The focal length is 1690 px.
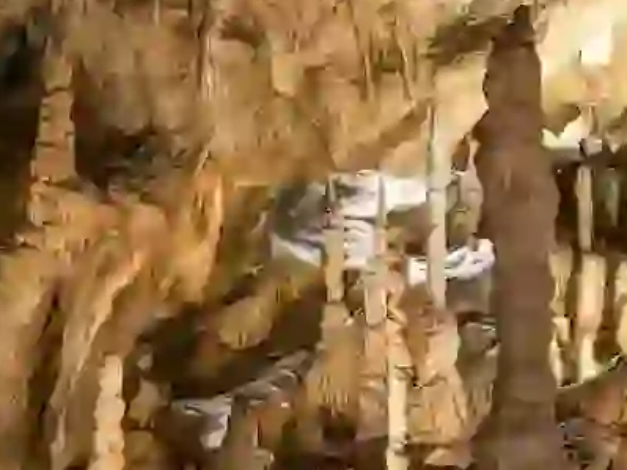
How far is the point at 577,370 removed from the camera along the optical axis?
959 cm

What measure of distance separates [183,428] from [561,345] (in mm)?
2208

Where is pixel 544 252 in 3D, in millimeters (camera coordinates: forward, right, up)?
(4721, 646, -48)

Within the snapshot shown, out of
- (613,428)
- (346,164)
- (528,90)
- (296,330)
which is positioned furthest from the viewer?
(296,330)

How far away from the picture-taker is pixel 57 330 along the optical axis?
743cm

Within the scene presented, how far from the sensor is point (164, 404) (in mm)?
9422

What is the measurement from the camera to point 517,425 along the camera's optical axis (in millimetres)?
4588

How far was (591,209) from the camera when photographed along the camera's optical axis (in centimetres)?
1068

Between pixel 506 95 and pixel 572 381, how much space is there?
16.4 ft

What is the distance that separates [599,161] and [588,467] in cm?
441

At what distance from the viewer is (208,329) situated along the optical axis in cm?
1037

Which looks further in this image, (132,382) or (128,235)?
(132,382)

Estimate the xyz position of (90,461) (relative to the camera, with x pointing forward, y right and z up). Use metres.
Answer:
(8.24, -1.08, -1.09)

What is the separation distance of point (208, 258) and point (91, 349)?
900 millimetres

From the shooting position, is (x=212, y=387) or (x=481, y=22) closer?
(x=481, y=22)

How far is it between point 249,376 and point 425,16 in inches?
122

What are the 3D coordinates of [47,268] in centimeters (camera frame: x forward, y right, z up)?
(717, -112, -14)

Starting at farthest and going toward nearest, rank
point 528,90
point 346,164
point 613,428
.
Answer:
point 346,164 → point 613,428 → point 528,90

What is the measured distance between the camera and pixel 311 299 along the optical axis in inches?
427

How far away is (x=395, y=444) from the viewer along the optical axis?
8134 mm

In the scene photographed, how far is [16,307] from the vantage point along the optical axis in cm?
704

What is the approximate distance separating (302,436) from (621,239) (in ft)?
8.70

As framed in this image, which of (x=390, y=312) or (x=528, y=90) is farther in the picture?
(x=390, y=312)
